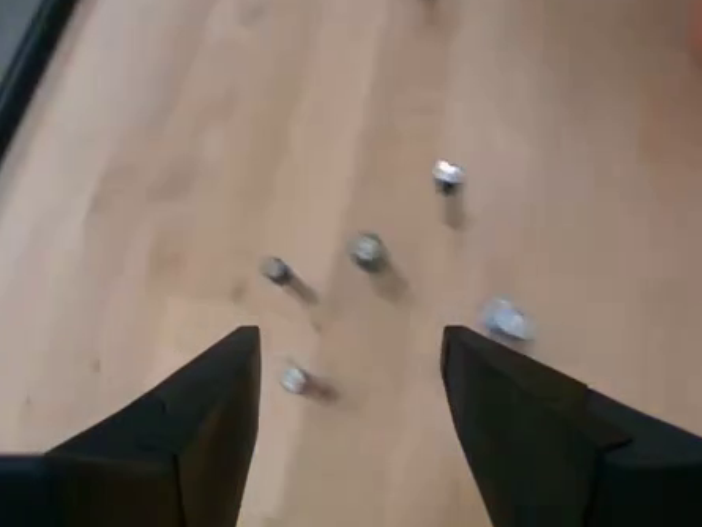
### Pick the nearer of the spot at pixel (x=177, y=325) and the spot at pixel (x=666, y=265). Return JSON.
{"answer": "spot at pixel (x=666, y=265)"}

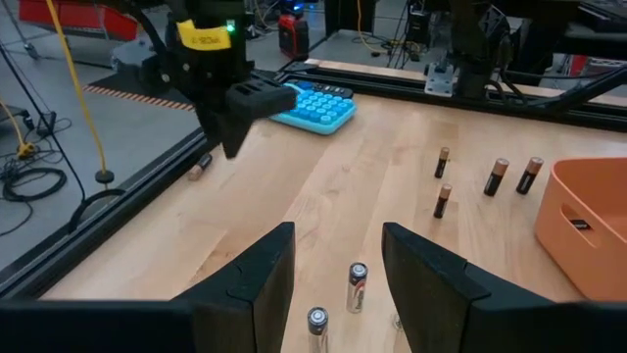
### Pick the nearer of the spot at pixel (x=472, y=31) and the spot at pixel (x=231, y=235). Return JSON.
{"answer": "spot at pixel (x=231, y=235)"}

